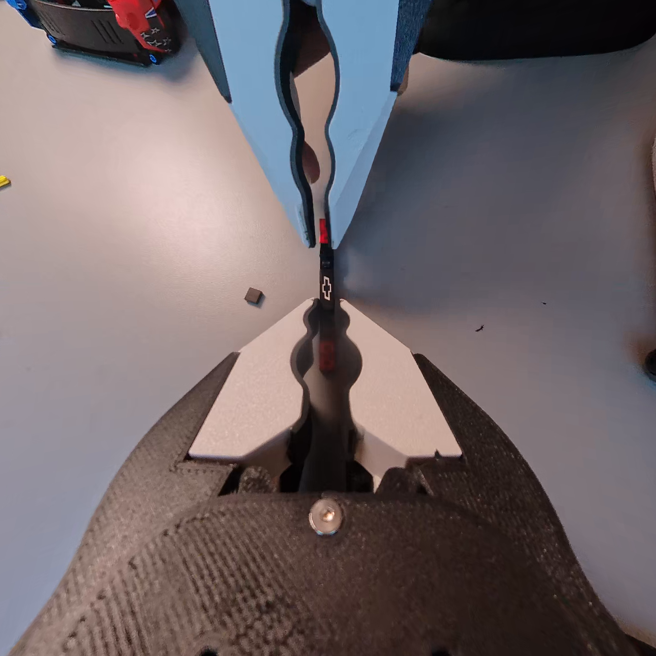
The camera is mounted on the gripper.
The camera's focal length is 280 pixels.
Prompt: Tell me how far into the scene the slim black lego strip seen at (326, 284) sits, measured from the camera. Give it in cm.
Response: 15.1

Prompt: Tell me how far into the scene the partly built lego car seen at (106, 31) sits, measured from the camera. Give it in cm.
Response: 20.0

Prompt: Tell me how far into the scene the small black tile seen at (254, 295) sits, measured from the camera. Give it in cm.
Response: 15.7

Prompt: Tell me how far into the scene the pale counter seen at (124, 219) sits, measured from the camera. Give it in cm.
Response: 18.0

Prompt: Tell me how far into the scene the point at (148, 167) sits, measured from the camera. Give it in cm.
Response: 19.1

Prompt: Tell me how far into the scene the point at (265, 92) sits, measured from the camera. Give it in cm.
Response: 10.2

